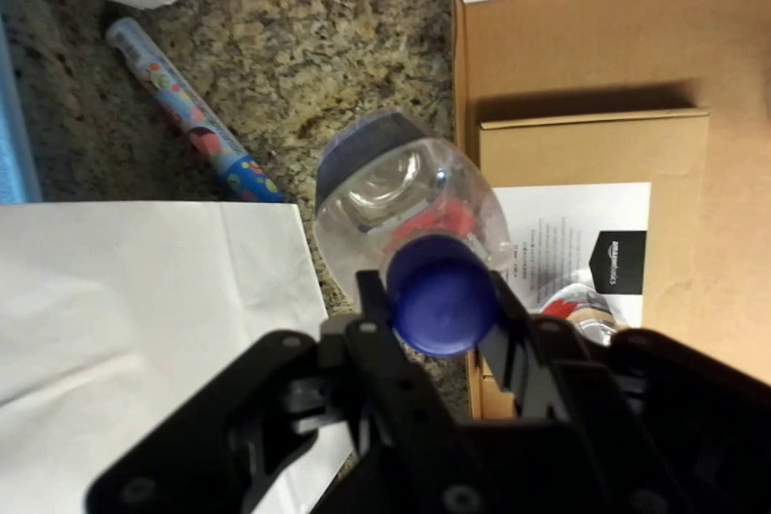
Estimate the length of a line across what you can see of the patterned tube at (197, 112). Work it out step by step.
Real size ~ 3.3 cm
Edges: (181, 127), (207, 104)
Size in the image = sqrt((207 - 181)**2 + (127 - 104)**2) = 35 px
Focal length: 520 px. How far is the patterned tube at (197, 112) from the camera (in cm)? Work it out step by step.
Depth = focal length * real size / size in the image = 520 * 3.3 / 35 = 49.0 cm
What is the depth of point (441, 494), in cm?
7.1
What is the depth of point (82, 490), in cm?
21.4
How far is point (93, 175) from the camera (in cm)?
44.5
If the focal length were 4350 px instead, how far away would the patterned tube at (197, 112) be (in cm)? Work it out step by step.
Depth = focal length * real size / size in the image = 4350 * 3.3 / 35 = 410.1 cm
